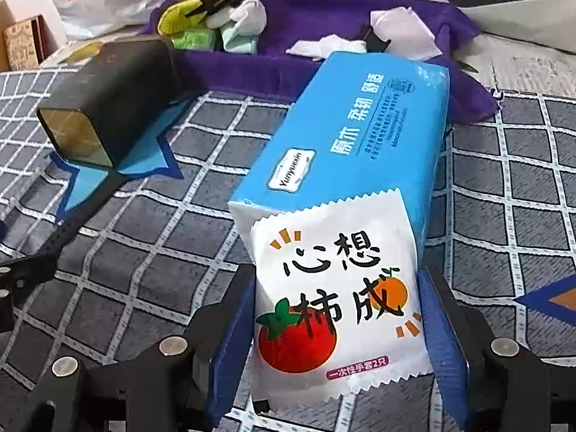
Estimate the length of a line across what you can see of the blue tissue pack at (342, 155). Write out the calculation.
Physical size ≈ 8.5 cm
Edges: (268, 142), (434, 173)
Size in the image = sqrt((434 - 268)^2 + (173 - 142)^2) = 169 px
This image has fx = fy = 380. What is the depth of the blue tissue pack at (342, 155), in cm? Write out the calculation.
Distance from the camera = focal length * physical size / size in the image = 380 * 8.5 / 169 = 19.1 cm
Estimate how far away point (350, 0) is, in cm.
43.6
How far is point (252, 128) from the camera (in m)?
0.30
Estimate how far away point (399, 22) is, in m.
0.34
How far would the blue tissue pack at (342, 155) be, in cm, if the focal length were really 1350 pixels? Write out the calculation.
Distance from the camera = focal length * physical size / size in the image = 1350 * 8.5 / 169 = 67.9 cm
